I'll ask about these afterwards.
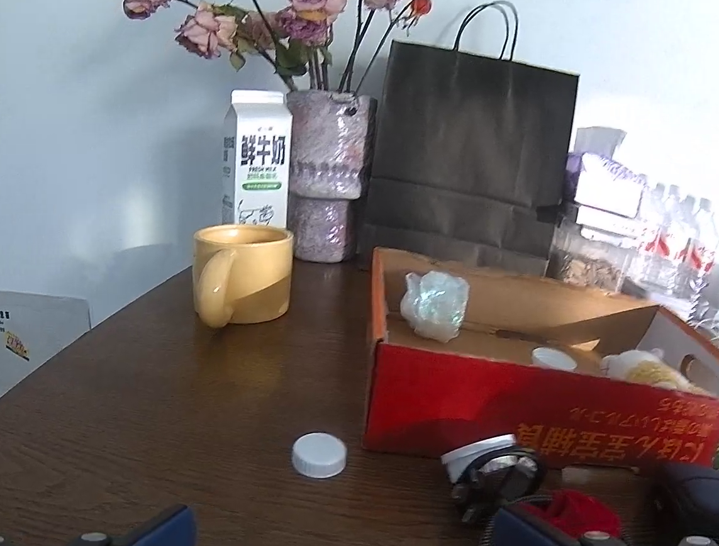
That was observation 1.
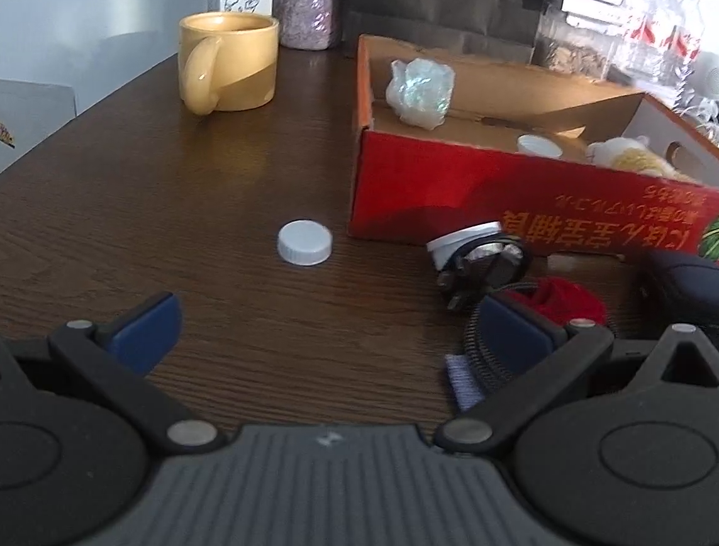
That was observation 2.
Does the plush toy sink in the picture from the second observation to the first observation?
yes
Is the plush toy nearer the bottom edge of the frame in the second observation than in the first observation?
no
